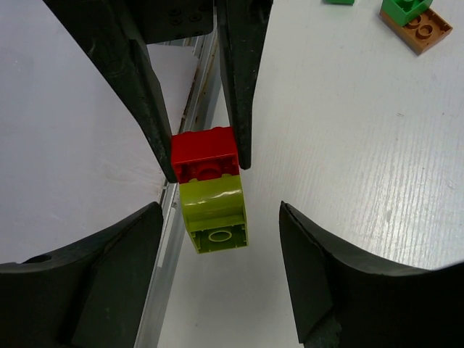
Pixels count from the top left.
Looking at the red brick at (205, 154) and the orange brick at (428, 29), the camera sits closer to the red brick.
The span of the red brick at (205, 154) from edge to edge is 3.2cm.
